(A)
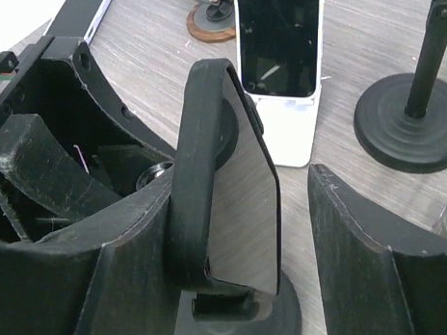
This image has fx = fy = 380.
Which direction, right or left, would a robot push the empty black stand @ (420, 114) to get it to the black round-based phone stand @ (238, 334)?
left
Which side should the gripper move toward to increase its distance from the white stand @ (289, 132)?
left
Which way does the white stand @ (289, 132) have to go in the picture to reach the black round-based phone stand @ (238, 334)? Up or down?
down
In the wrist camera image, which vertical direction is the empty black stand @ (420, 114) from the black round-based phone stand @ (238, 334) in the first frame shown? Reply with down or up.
up
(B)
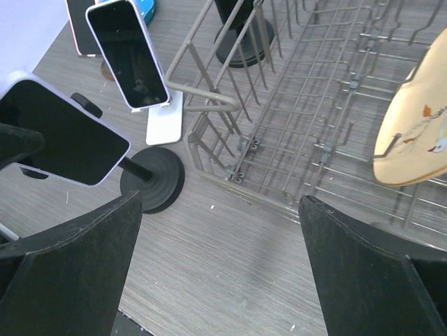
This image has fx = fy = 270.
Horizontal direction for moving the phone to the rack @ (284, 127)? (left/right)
right
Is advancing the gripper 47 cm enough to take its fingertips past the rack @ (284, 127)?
Yes
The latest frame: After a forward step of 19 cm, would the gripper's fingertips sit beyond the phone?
No
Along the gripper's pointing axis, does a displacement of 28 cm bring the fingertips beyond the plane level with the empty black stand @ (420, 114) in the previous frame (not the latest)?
Yes
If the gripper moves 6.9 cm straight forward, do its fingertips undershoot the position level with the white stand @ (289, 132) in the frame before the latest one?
Yes
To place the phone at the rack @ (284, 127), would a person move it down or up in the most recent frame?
down
